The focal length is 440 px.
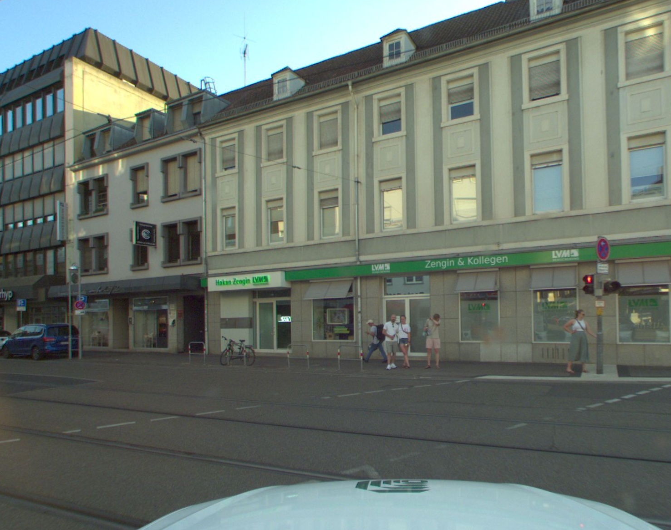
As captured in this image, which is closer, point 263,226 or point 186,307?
point 263,226

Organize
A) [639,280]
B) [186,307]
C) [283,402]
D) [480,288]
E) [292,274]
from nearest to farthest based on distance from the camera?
[283,402], [639,280], [480,288], [292,274], [186,307]

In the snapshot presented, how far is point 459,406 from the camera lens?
765 cm

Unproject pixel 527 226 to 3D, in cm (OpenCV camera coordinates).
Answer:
(655, -130, 1456)

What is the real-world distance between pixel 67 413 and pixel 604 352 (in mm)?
13983

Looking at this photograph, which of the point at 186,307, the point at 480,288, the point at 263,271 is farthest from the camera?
the point at 186,307

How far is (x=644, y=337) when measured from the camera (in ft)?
40.3

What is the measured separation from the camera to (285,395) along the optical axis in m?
9.74

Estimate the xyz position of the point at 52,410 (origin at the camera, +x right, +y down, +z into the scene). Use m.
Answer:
(-5.33, 2.78, 8.83)

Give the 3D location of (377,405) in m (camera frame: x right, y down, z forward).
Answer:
(0.80, 2.60, 7.97)

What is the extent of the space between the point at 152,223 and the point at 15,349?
8975 mm

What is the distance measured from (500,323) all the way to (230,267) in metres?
13.1

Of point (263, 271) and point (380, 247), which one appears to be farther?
point (263, 271)

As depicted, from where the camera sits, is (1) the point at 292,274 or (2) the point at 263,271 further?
(2) the point at 263,271

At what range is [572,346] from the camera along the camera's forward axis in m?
11.6

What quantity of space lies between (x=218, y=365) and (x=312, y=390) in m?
9.19

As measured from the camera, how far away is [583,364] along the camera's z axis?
11.6 metres

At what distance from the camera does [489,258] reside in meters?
14.7

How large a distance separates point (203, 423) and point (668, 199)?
13.9 m

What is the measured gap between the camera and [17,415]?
27.6ft

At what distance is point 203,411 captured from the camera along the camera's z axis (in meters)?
8.23

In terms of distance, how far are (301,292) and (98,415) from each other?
1179cm

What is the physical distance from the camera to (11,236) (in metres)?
33.5
